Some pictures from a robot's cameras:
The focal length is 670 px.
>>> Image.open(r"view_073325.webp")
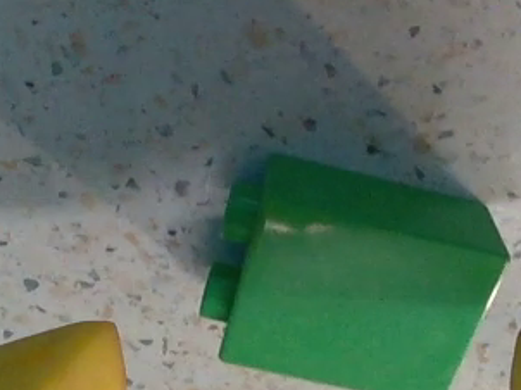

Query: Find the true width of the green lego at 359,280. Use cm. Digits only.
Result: 4.5
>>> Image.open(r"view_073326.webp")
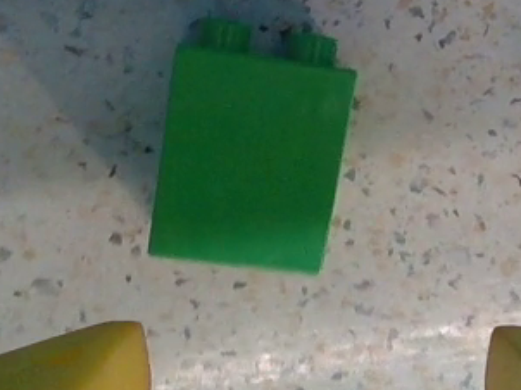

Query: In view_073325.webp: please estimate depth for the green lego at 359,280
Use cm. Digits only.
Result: 10.2
